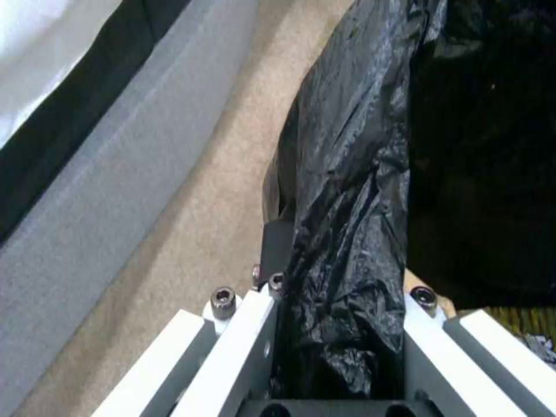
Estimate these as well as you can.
Let me know whether pixel <227, 174> is farther from the camera than 100 cm.
a) Yes b) No
=> b
How far does pixel <142, 319> lie from the point of view of this shot?
a) 44 cm b) 88 cm c) 22 cm d) 174 cm
=> a
Please tell me whether pixel <13, 341> or pixel <27, 40> is farther from the camera.
a) pixel <27, 40> b) pixel <13, 341>
=> b
Depth to pixel <38, 353>, please.
a) 26 cm b) 38 cm c) 18 cm d) 12 cm
=> b
